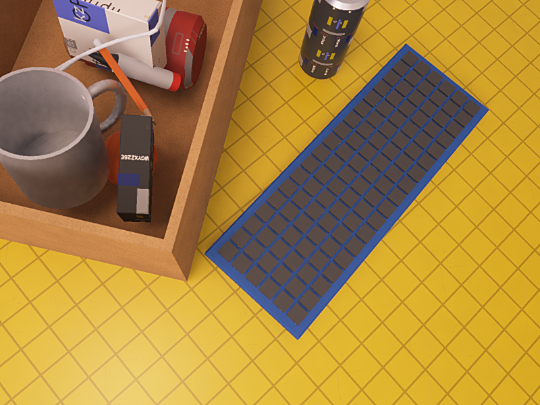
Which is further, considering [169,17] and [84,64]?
[84,64]

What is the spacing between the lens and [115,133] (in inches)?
18.86

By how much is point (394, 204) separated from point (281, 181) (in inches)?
5.05

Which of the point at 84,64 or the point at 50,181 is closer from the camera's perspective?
the point at 50,181

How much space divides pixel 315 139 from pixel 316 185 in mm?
56

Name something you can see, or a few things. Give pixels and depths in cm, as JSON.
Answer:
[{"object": "marker", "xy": [142, 71], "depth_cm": 44.5}, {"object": "box", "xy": [112, 26], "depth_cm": 42.1}, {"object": "pencil", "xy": [123, 78], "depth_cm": 41.5}, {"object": "keyboard", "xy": [346, 190], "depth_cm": 52.6}]

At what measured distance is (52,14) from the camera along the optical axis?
1.859 feet

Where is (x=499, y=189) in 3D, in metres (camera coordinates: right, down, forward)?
(0.270, -0.015, 0.564)

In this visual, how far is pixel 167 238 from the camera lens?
1.109ft

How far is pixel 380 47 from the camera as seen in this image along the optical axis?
0.603m

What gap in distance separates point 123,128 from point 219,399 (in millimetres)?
274

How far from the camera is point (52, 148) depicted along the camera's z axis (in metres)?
0.457

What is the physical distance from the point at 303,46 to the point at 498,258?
12.85 inches

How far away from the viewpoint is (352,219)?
517 mm

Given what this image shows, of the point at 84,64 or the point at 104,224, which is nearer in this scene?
the point at 104,224

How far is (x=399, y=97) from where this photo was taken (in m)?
0.566

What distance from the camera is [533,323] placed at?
52.2 centimetres

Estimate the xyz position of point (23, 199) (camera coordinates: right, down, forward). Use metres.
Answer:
(-0.259, -0.003, 0.502)
